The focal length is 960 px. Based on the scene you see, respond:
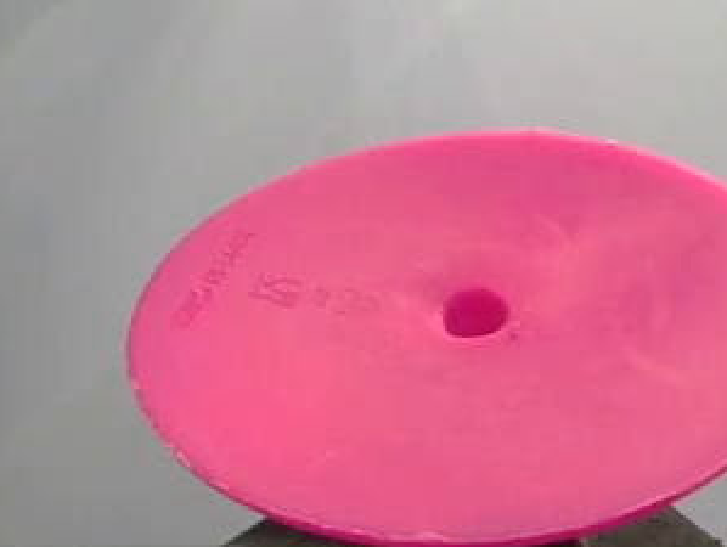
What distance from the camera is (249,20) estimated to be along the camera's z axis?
28.94 inches

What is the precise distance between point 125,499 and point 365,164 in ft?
1.862

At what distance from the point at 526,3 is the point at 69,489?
0.462 m

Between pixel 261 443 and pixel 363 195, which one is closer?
pixel 261 443

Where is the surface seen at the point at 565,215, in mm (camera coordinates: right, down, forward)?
(26, -7, 119)

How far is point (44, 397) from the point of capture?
68.4cm

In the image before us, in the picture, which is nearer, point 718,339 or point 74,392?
point 718,339

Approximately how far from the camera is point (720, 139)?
24.91 inches

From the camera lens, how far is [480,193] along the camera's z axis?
125 millimetres

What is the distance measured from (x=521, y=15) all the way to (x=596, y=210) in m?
0.602

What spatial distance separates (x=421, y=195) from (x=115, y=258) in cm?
60.4

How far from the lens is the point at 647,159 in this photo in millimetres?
125

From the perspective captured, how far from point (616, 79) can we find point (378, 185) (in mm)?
573

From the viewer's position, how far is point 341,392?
0.318 feet

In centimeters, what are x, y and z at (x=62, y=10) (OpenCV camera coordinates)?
(-22.9, -20.2, 77.2)

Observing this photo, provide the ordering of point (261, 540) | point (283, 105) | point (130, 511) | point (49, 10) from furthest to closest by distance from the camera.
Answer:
1. point (49, 10)
2. point (283, 105)
3. point (130, 511)
4. point (261, 540)

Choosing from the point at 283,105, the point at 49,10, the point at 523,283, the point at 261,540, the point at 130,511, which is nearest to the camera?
the point at 261,540

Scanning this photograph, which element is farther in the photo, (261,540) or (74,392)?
(74,392)

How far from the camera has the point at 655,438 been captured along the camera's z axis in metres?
0.086

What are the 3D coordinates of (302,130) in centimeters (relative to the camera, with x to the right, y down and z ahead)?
(-4.2, -10.3, 70.0)

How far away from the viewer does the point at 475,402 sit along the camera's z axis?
3.71 inches

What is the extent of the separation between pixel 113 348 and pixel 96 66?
220mm

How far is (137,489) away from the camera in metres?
0.653
